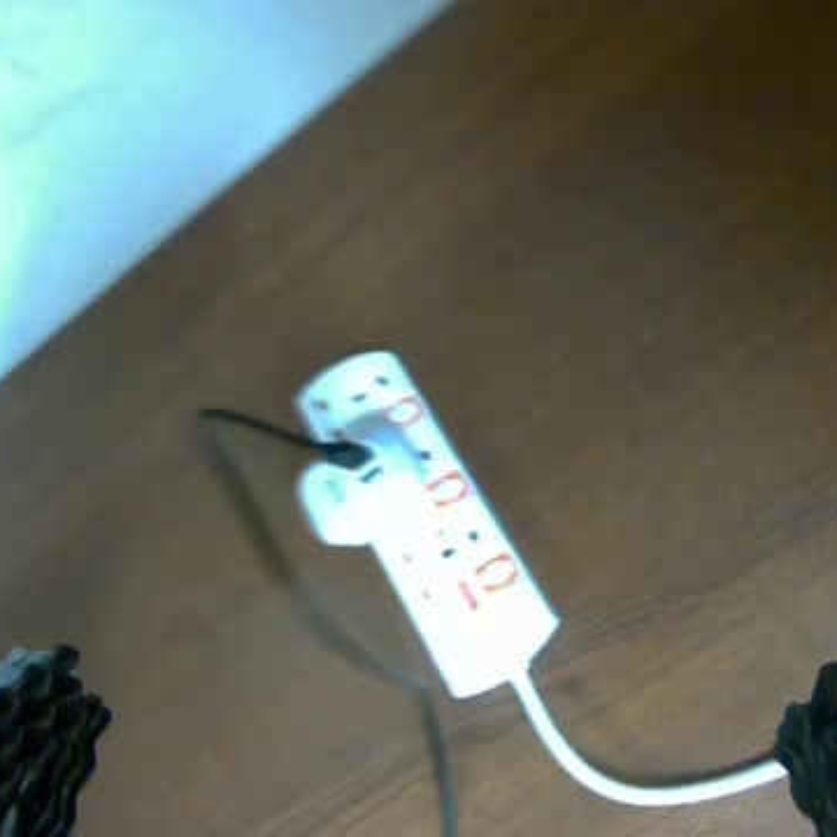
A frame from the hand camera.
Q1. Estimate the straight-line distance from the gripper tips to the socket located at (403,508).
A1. About 0.331 metres straight-line.

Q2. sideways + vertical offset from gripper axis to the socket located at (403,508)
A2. Move the gripper 0.029 metres to the left and 0.152 metres down.

